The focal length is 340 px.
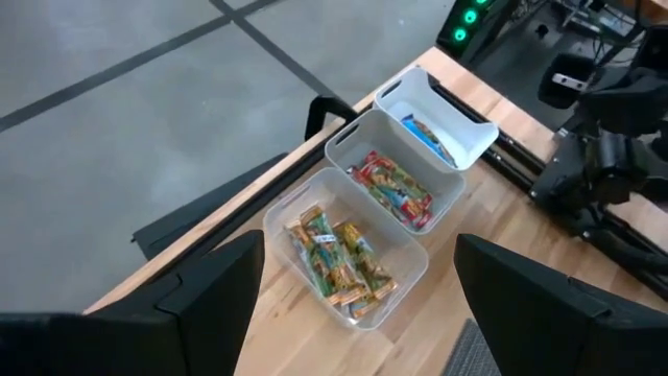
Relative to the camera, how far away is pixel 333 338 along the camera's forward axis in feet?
1.508

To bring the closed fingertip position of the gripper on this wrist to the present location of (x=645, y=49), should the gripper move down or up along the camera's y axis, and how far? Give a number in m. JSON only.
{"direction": "up", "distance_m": 0.174}

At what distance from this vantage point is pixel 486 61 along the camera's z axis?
178.3cm

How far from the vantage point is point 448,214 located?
23.22 inches

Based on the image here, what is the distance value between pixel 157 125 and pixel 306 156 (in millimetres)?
1275

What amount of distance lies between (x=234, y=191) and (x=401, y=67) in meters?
1.461

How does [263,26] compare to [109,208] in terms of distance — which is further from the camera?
[263,26]

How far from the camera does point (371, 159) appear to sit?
58.1cm

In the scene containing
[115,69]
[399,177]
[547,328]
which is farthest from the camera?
[115,69]

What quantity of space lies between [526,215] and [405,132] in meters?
0.283

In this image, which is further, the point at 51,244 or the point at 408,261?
the point at 51,244

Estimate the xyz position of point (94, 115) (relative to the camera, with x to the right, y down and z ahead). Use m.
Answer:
(-1.101, -0.344, 1.521)

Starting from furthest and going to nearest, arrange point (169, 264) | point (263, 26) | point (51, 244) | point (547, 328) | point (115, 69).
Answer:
point (263, 26) > point (115, 69) > point (51, 244) > point (169, 264) > point (547, 328)

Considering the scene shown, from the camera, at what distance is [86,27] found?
1743mm

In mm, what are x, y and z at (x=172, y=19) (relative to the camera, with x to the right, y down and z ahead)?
(-918, -962, 1877)

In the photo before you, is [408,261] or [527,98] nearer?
[408,261]

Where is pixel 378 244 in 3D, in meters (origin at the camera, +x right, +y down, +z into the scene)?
(0.064, 0.083, 0.521)

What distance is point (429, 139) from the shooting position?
0.605 m

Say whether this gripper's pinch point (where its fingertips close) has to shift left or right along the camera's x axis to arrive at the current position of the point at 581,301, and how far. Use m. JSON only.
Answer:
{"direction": "right", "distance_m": 0.036}

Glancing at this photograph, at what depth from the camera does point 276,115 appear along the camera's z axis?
1.699m

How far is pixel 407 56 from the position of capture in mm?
2046

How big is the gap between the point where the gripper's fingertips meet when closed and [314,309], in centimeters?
39.5

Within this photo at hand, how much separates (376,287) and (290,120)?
4.414 feet

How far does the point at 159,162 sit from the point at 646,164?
1.578m

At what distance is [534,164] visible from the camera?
656mm

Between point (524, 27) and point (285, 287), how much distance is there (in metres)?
2.244

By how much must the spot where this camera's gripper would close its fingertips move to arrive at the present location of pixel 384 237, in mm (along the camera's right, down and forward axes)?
(63, 52, 407)
